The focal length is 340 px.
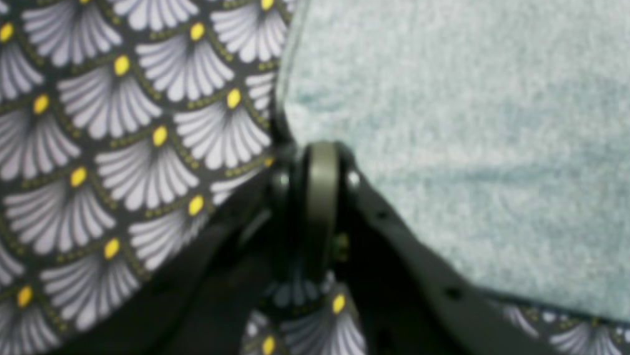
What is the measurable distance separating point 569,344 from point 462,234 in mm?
60

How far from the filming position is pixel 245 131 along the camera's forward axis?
118 millimetres

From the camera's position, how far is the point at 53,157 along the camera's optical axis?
0.11 m

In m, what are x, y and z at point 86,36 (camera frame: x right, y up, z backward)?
(-0.077, 0.047, -0.112)

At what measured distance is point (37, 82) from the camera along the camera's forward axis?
0.11 meters

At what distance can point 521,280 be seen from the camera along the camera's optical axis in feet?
0.41

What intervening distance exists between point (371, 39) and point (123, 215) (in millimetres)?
107

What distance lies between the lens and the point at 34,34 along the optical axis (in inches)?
4.29

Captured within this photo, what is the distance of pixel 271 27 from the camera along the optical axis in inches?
4.82

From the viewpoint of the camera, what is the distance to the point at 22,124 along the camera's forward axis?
106 mm

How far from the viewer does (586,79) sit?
14.1 centimetres

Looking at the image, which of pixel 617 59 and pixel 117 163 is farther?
pixel 617 59

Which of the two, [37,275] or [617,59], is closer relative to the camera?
[37,275]

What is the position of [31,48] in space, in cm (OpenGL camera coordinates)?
(-9.3, 4.2, -10.9)

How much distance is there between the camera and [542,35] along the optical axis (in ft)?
0.46

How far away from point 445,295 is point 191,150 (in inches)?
3.54

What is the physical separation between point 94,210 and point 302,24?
9.6cm

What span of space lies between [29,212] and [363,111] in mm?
116

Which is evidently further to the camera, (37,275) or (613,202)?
(613,202)

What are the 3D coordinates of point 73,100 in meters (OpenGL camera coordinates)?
(-0.079, 0.025, -0.110)

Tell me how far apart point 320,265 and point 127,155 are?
0.240ft
